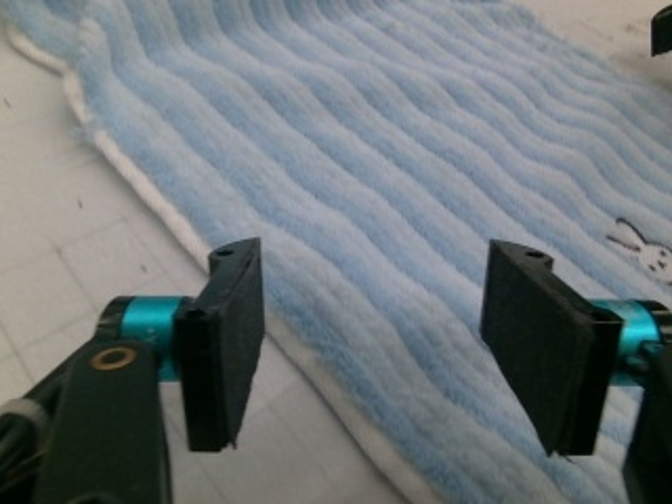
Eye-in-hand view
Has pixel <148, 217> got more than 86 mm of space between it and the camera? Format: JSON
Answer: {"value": true}
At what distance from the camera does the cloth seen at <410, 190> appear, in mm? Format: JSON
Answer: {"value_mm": 168}
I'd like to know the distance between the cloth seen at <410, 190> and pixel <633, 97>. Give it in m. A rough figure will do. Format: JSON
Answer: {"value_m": 0.18}
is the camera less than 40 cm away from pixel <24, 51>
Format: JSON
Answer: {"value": true}
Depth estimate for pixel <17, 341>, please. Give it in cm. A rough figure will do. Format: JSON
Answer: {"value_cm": 11}
